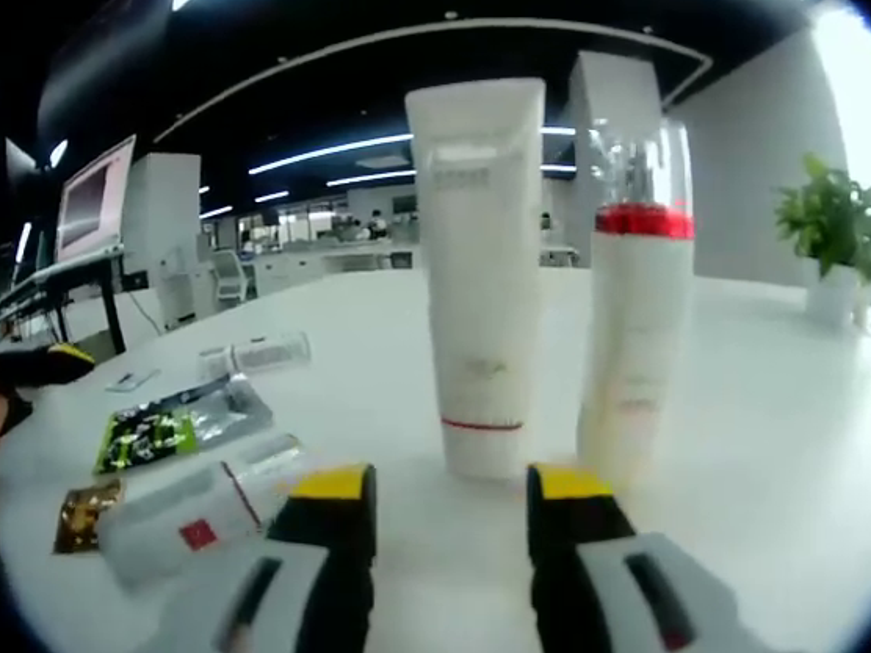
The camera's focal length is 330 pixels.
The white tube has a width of 45 mm.
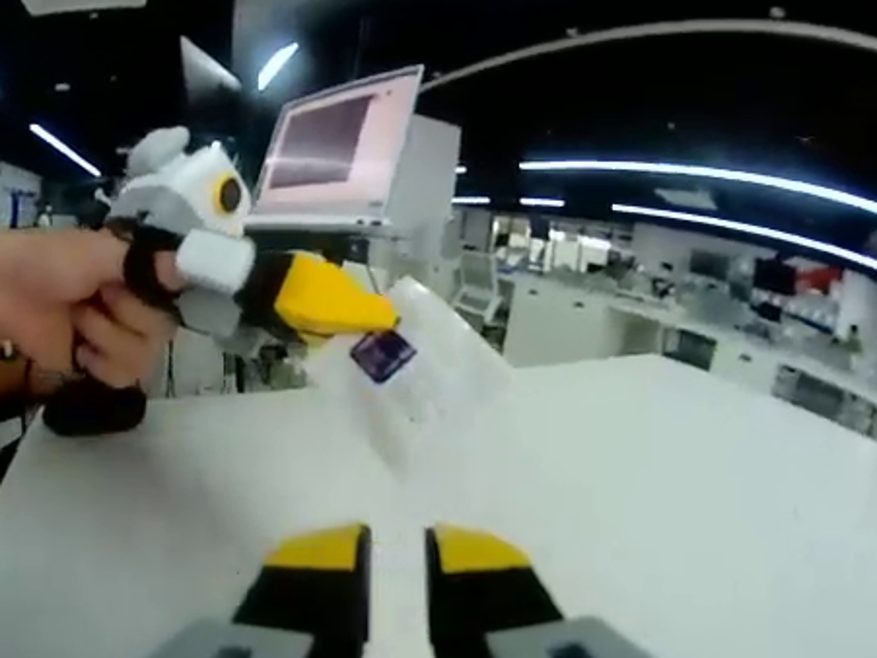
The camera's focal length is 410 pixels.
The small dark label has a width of 20 mm.
